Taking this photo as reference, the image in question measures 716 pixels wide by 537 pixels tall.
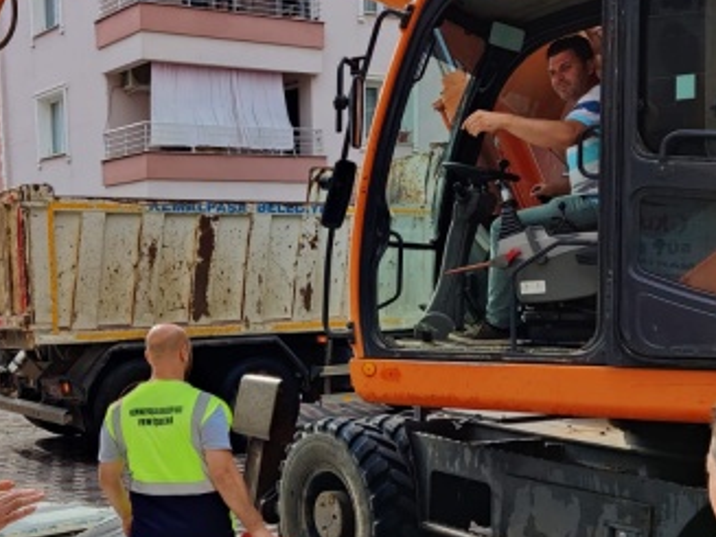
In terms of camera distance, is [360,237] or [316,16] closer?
[360,237]

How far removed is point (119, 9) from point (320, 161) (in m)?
5.07

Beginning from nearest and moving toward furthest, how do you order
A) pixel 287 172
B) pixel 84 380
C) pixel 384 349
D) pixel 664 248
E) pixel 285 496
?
pixel 664 248 < pixel 384 349 < pixel 285 496 < pixel 84 380 < pixel 287 172

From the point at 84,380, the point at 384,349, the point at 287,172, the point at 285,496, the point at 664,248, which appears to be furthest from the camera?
the point at 287,172

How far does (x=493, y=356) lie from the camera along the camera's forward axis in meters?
4.39

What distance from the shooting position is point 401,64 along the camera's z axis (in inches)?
194

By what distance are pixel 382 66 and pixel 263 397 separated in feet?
54.4

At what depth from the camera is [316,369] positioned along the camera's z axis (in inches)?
439

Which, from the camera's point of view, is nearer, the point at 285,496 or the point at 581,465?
the point at 581,465

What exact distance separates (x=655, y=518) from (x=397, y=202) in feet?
6.51

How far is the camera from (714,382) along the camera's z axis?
148 inches

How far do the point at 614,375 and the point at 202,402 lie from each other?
5.15 ft

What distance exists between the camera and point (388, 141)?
4969 mm

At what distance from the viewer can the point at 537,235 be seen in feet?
14.5

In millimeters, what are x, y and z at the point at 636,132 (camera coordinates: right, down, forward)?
(997, -485, 3908)

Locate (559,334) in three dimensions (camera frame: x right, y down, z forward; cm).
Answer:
(84, 28, 443)

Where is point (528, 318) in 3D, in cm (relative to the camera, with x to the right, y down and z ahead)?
(73, 22, 453)

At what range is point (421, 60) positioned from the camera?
4.97 m

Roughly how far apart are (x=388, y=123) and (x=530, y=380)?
1467mm

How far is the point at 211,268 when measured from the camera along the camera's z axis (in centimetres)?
1040

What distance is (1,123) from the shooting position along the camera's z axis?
24553 millimetres

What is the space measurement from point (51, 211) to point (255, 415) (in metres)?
4.98

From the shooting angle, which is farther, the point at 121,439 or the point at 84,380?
the point at 84,380
